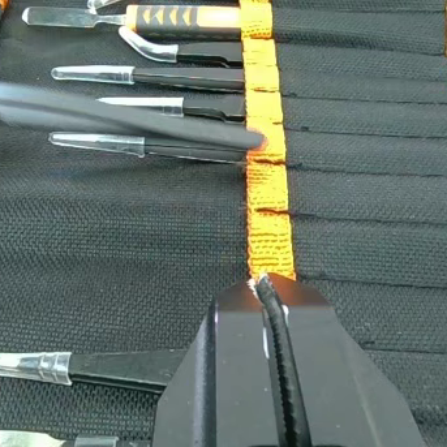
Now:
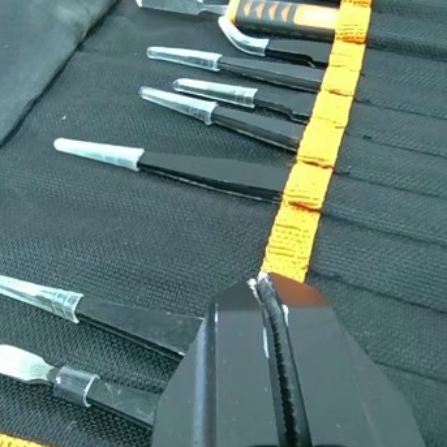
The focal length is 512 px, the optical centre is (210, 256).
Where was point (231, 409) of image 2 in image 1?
on the gripper
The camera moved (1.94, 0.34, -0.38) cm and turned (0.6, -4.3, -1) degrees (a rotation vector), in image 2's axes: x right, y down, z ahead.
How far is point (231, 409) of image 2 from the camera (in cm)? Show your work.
Same point in image 1: it moves with the camera, so can't triangulate
Estimated depth: about 6.1 cm
